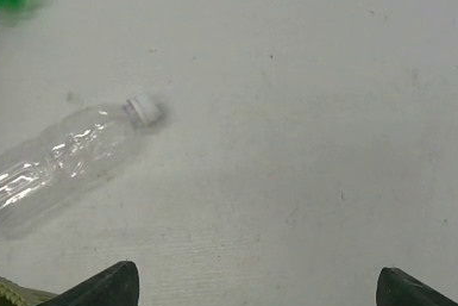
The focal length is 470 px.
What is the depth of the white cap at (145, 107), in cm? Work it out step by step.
True size ~ 3.0 cm
Edge pixels: (138, 95), (154, 122)
Size in pixels = sqrt((154 - 138)**2 + (122 - 95)**2) = 31 px
Distance from the camera = focal length * true size / size in pixels = 470 * 3.0 / 31 = 45.5 cm
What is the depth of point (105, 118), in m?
0.494
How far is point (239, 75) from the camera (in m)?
0.522
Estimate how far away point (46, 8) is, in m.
0.532
